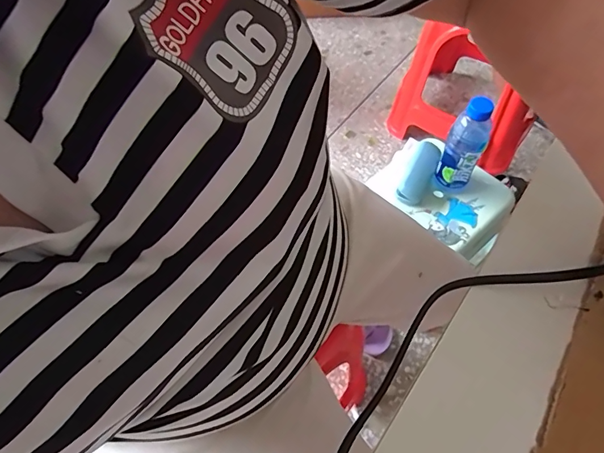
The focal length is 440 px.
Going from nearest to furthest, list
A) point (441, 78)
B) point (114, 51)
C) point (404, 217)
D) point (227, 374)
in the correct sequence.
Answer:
1. point (114, 51)
2. point (227, 374)
3. point (404, 217)
4. point (441, 78)

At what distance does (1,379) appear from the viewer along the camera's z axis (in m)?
0.160

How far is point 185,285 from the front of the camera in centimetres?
19.0

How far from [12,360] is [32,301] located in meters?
0.023

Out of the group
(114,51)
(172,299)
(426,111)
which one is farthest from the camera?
(426,111)

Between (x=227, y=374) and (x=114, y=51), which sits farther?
(x=227, y=374)

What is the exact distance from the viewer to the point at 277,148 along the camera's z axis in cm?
18.6

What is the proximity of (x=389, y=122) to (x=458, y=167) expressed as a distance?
0.611 m

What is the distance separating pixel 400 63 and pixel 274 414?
1.477 metres

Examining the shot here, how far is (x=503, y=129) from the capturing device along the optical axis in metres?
1.210

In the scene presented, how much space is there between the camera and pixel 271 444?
361mm

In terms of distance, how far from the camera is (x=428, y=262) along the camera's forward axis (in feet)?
1.794

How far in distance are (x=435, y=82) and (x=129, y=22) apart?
4.991 ft

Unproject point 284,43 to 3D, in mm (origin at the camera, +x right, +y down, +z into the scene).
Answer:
(-7, -74, 177)

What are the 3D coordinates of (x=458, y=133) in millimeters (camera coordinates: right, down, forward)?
(279, -166, 778)

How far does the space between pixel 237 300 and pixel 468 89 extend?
1.481m

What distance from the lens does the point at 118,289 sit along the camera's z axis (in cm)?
18.2

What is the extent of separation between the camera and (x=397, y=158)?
0.937 metres

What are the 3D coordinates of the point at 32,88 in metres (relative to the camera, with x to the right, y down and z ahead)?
(-0.091, -0.047, 0.148)

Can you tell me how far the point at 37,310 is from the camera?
0.166m

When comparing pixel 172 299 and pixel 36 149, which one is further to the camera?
pixel 172 299

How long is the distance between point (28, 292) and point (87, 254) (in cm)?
2.4
